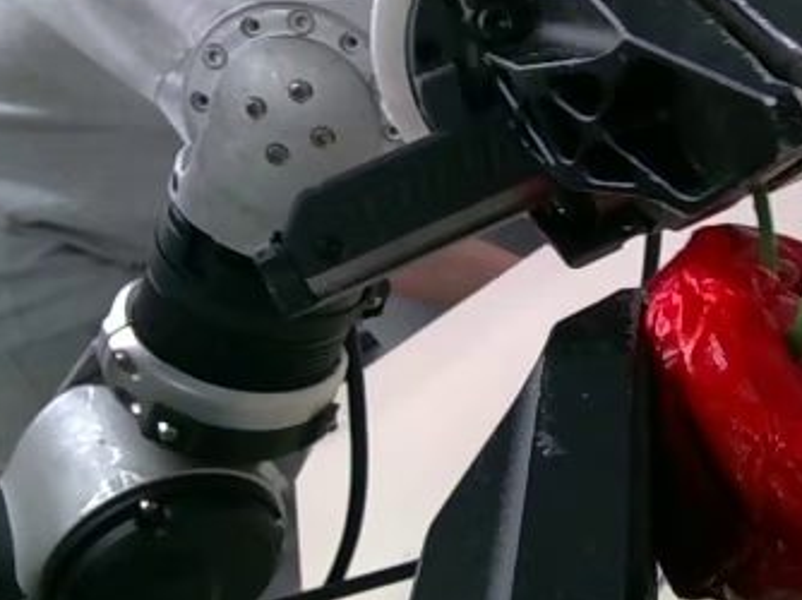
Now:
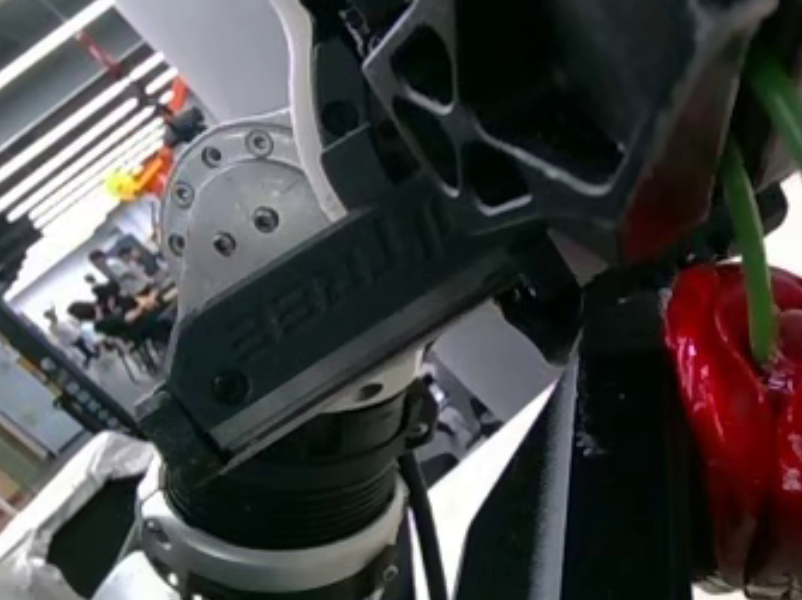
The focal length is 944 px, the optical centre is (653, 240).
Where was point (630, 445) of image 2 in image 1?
on the gripper
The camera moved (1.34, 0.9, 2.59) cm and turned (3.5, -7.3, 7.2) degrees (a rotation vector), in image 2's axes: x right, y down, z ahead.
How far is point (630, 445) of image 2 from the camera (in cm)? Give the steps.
In image 1: it moves with the camera, so can't triangulate
Depth by eye: about 6.6 cm
